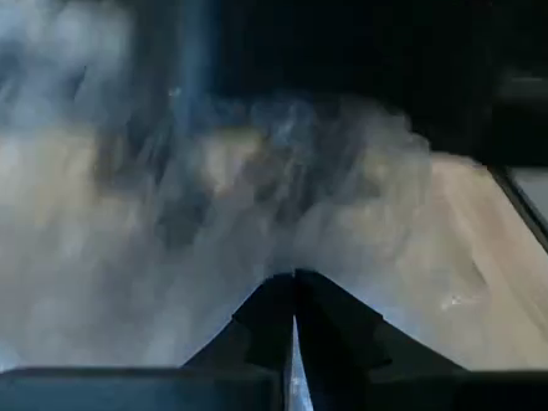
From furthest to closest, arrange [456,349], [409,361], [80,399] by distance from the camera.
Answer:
[456,349]
[409,361]
[80,399]

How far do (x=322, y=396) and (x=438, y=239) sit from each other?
0.252 m

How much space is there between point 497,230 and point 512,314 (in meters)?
0.076

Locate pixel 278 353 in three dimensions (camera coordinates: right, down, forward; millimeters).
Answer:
(1, 23, 62)

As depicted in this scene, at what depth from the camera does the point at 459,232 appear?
1.023 feet

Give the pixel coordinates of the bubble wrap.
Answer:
(160, 260)

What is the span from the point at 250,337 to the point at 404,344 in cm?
2.5

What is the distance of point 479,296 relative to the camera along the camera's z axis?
0.897 feet

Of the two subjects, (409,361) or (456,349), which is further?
(456,349)

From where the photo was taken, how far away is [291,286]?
92mm

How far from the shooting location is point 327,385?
0.244 ft

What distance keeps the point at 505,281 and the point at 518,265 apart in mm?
22

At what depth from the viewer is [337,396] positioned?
0.070 metres

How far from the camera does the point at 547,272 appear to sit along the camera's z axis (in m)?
0.296

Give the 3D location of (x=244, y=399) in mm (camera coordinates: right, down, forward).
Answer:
(-3, 17, 34)

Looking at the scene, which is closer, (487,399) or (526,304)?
(487,399)

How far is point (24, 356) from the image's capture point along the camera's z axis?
0.665 ft

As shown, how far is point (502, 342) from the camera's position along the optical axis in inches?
9.90
